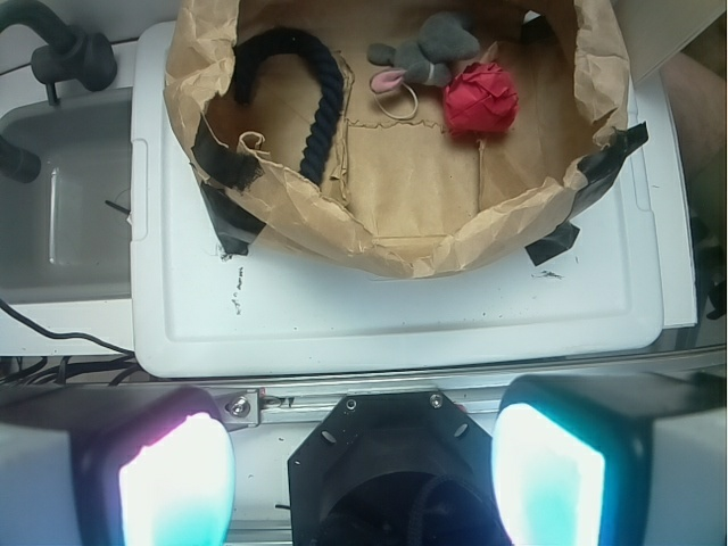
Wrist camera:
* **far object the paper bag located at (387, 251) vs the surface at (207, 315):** surface at (207, 315)
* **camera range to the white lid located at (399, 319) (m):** 0.28
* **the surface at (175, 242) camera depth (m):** 0.29
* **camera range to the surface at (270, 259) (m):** 0.29
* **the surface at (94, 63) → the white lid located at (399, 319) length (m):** 0.33
